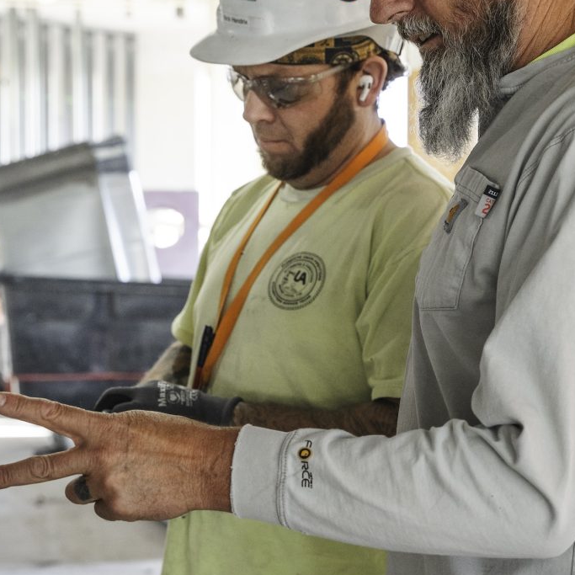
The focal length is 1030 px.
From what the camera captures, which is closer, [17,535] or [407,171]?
[407,171]

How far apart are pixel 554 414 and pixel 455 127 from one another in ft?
2.01

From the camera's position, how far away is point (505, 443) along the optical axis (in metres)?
1.15

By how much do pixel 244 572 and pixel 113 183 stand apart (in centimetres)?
549

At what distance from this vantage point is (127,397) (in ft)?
7.52

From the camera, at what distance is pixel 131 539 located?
19.2 ft

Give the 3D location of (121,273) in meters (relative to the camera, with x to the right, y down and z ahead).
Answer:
(-1.18, -0.10, 7.43)

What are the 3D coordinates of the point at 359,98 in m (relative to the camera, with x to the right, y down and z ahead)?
(0.16, -0.44, 2.37)

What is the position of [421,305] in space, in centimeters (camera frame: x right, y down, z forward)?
(19, 2, 145)

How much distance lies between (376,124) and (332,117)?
0.40 ft

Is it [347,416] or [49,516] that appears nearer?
[347,416]

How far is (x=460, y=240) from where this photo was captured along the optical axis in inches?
53.9

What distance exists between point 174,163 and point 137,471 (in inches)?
752

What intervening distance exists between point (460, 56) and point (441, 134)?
0.16 m

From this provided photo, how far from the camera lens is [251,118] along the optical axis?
94.3 inches

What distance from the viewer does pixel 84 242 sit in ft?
24.2

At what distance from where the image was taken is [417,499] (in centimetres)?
119

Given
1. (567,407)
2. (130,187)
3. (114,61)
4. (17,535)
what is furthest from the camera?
(114,61)

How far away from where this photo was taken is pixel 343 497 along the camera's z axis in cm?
123

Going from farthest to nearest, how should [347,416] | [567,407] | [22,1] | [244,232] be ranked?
[22,1] → [244,232] → [347,416] → [567,407]

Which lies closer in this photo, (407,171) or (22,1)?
(407,171)

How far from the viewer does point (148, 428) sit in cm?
137

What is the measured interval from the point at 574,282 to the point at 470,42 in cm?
50
